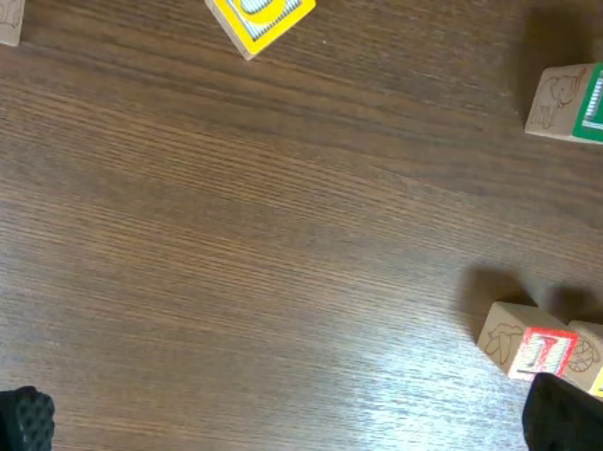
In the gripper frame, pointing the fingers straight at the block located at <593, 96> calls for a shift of 133 millimeters right and 48 millimeters up.
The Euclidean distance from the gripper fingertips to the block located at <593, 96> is 189 millimeters.
